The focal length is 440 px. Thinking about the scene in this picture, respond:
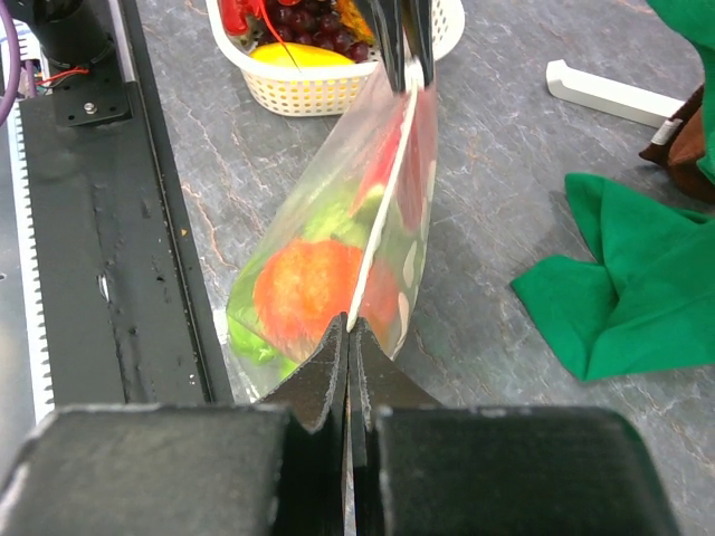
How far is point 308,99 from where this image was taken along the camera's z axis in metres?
0.424

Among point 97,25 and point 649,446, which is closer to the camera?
point 649,446

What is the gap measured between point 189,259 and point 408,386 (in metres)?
0.354

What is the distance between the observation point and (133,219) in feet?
1.342

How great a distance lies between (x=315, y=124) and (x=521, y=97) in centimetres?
24.1

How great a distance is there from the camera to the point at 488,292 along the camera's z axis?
41.0 cm

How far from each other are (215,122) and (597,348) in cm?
42.6

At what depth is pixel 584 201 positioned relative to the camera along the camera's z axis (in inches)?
17.00

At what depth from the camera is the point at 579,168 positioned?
0.471 metres

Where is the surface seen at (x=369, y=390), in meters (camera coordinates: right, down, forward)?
(0.003, 0.024, 0.087)

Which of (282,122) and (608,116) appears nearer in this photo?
(282,122)

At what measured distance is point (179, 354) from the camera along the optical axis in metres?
0.368

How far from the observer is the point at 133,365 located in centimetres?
36.0

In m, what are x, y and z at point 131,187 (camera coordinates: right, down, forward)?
(-0.217, -0.080, 0.421)

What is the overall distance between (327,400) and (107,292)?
36.7 centimetres

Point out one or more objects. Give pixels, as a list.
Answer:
- zipper [385, 190]

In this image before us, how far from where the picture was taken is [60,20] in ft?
1.332
